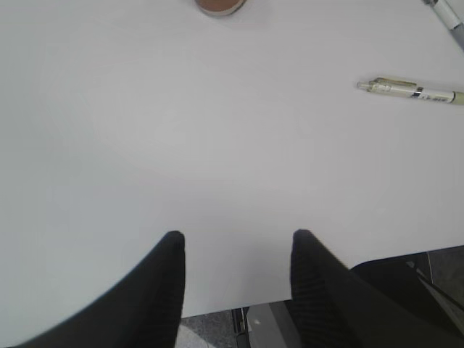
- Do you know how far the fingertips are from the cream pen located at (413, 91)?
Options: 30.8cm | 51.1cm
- 30.8cm
